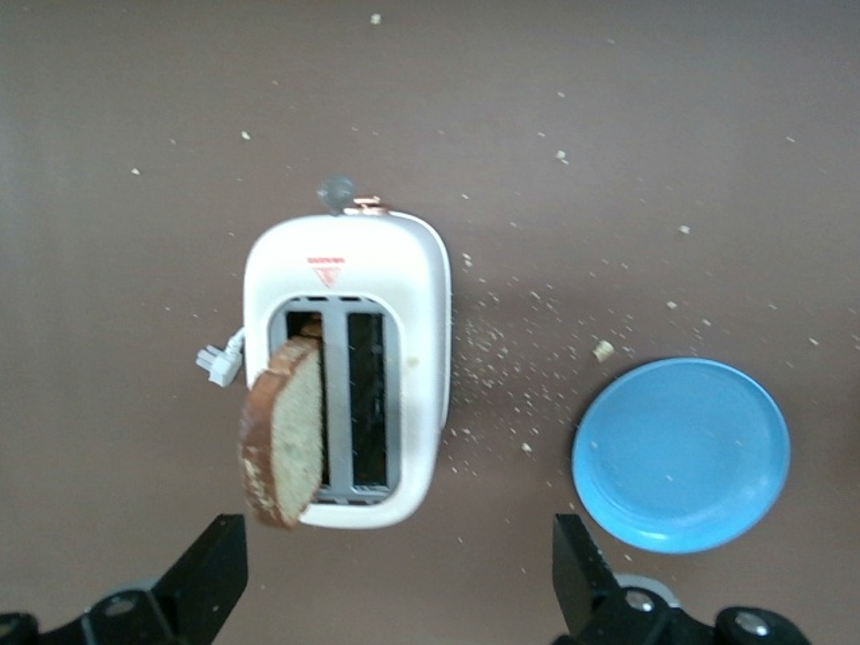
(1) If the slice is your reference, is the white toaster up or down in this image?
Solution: Up
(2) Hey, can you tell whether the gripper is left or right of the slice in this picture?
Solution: Right
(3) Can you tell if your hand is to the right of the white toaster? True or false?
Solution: True
